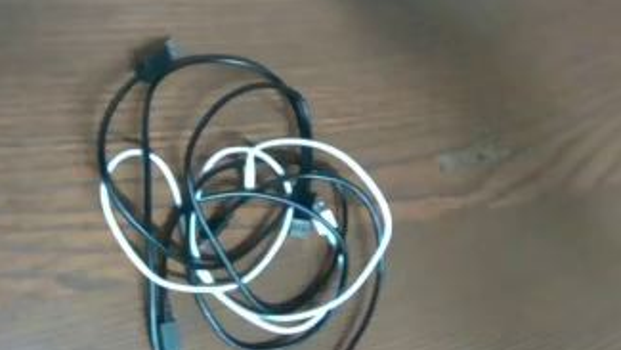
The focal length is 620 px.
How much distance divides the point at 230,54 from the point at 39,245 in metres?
0.19

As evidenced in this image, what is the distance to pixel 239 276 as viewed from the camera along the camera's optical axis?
1.284ft

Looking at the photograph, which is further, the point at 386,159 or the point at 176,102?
the point at 386,159

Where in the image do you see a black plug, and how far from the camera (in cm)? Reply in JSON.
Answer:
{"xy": [153, 60], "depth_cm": 39.6}

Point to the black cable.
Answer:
(234,67)

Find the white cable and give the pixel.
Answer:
(386,226)

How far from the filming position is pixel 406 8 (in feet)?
1.76

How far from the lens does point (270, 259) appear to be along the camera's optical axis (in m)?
0.41

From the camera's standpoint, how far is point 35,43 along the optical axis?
0.36 m

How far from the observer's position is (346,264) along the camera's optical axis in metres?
0.44

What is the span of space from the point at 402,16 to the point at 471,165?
0.442ft

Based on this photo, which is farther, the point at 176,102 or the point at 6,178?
the point at 176,102

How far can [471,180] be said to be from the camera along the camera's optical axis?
53.5cm

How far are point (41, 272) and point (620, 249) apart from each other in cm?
51.8

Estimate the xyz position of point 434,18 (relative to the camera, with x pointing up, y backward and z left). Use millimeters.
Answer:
(132, -554, -102)

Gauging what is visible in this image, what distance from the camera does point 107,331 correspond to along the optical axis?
0.35 m

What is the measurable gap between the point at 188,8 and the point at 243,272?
18.4 centimetres

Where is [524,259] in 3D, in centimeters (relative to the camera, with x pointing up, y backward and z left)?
(-7.0, -55.0, -17.3)

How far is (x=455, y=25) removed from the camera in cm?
56.5

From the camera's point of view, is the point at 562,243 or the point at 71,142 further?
the point at 562,243
